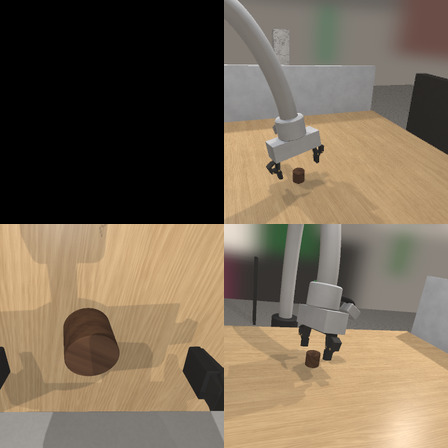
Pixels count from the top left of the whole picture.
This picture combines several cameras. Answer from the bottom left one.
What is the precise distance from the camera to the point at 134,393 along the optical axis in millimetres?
197

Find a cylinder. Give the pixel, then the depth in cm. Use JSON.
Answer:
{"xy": [89, 342], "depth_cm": 10.7}

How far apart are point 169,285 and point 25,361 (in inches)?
4.47

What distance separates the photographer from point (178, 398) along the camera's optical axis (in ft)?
0.72

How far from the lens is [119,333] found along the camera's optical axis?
5.77 inches

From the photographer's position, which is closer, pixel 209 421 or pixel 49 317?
pixel 209 421

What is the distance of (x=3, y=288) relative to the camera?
108 mm

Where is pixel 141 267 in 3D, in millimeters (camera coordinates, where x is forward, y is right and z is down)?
(119, 17, -41)

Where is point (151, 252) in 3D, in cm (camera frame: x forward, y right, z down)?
(11.5, 2.3, -4.7)

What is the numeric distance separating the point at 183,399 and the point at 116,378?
0.296ft

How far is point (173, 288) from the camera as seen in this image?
13.3 centimetres

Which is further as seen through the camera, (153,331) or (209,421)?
(153,331)

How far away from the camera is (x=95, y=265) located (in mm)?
112

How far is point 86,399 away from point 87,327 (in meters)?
0.10

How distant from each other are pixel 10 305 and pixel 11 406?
102mm

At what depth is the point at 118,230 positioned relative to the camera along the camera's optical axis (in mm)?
103

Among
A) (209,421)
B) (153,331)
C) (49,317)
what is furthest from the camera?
(153,331)

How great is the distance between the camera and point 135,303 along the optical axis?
0.438ft
